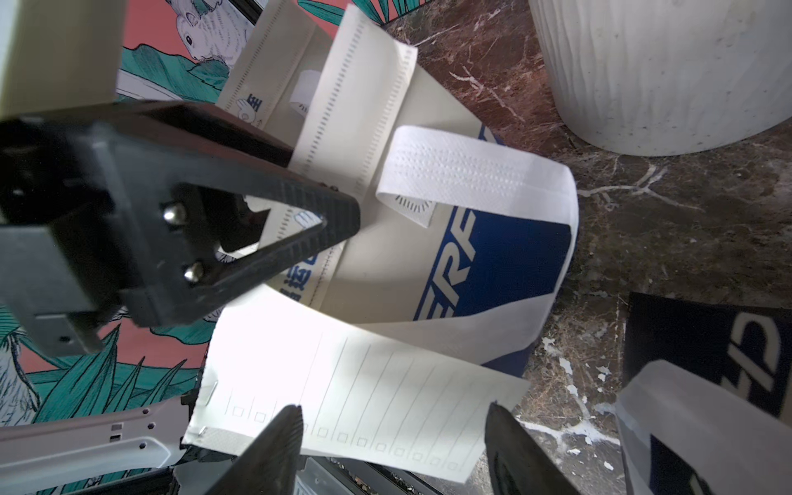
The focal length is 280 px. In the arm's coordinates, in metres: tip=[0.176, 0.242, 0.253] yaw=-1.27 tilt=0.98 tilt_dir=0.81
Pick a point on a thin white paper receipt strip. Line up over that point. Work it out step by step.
Thin white paper receipt strip: at (394, 403)
Spot straight below the gripper: (460, 397)
Offset right in the image: about -0.025 m
Offset up in the image: about -0.003 m
Image right, in the arm's axes = (cos(yaw), sin(yaw)) = (cos(-1.27), sin(-1.27)) = (0.296, -0.955)
Image up, in the arm's axes = (-sin(yaw), cos(yaw)) = (0.955, 0.296)
Move = offset right * image right + offset up * image up = -0.025 * (0.296, -0.955) + (-0.003) * (0.955, 0.296) = (-0.010, 0.023) m
Goal = tip + move = (0.176, 0.242) + (-0.010, 0.023) = (0.166, 0.265) m
Distance to move = sqrt((-0.010)^2 + 0.023^2) = 0.025 m
Lined up before moving (within 0.02 m)? 0.025 >= 0.02, so no
